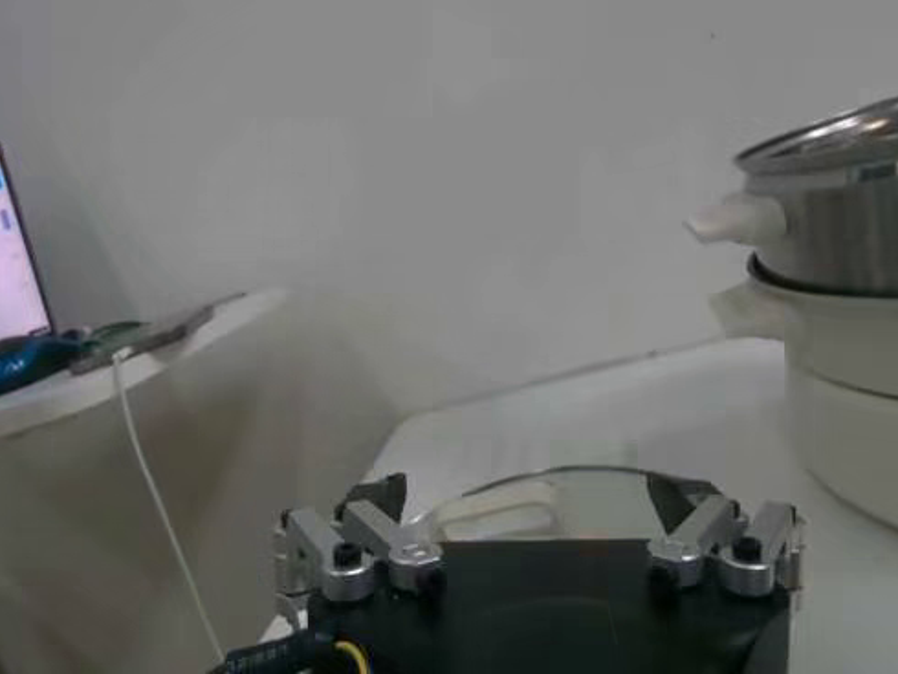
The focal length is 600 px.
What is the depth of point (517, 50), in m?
0.640
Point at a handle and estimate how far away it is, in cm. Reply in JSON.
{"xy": [744, 220], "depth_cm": 33.4}
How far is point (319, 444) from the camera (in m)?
0.814
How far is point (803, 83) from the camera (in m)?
0.615
